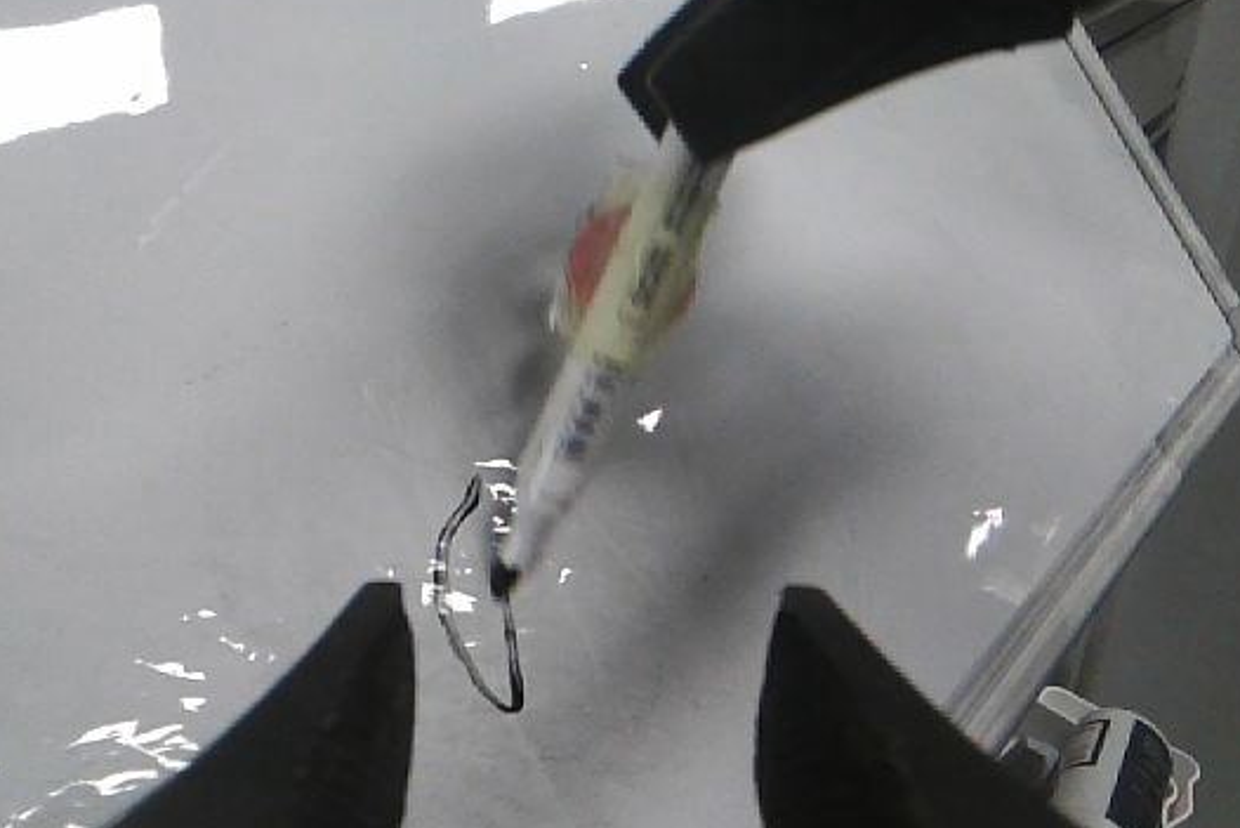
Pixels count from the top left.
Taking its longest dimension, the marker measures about 4.0 in.
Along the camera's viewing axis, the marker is 8.9 in out.
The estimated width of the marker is 0.6 in.
